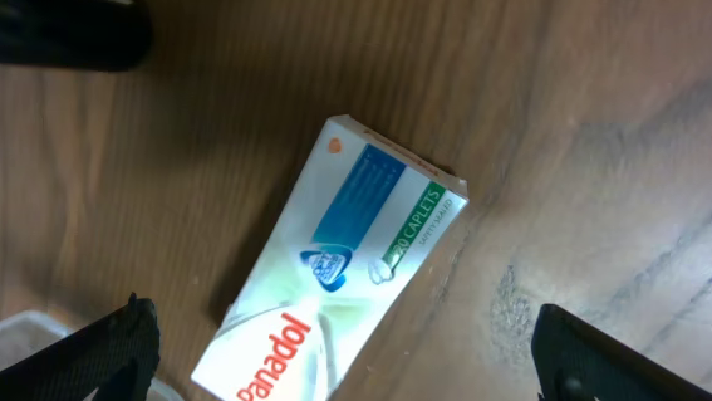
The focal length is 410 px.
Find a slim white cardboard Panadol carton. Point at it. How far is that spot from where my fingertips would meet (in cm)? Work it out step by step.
Where the fingertips would meet: at (344, 336), depth ≈ 9.5 cm
Slim white cardboard Panadol carton: at (376, 203), depth ≈ 12.9 cm
Forward = object depth - fingertip depth = 12.9 - 9.5 = 3.4 cm
Right of the fingertips ≈ 1.0 cm
Down from the fingertips ≈ -3.0 cm
Distance = √(forward² + right² + down²) = √(3.4² + 1.0² + (-3.0)²) = 4.6 cm
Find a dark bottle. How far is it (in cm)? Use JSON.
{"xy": [38, 13], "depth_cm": 12.1}
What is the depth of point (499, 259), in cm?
15.0
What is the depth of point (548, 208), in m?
0.142
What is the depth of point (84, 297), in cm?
20.8
